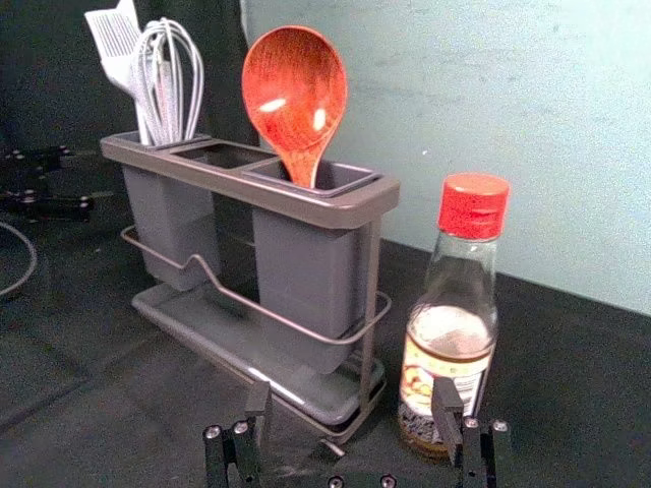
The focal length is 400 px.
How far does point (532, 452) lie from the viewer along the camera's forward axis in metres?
0.258

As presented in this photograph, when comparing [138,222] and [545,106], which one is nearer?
[138,222]

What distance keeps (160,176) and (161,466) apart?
0.192 metres

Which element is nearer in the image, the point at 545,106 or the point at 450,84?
the point at 545,106

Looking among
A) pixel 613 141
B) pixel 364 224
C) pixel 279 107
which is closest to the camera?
pixel 364 224

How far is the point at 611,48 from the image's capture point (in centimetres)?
54.5

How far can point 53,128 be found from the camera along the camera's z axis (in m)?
0.750

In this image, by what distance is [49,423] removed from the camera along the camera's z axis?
0.274 m

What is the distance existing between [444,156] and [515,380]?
0.511 meters

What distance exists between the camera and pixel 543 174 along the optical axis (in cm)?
65.2

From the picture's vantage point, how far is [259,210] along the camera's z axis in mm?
230

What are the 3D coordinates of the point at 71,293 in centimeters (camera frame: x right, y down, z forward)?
(-25.9, 5.0, 40.7)

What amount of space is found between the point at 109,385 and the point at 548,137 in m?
0.672

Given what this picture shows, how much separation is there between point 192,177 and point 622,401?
0.340 meters

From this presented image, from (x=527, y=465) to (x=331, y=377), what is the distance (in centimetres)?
13.7

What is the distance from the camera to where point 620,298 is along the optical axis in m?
0.654

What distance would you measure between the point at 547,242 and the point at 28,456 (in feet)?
2.406

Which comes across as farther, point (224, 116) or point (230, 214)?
point (224, 116)

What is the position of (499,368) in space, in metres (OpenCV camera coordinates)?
(0.140, 0.099, 0.319)

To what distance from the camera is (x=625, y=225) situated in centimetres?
61.2

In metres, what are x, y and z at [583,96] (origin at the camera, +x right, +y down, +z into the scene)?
(0.380, -0.219, 0.583)

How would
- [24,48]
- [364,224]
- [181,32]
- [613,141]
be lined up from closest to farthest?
[364,224]
[181,32]
[613,141]
[24,48]

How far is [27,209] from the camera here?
1.168ft
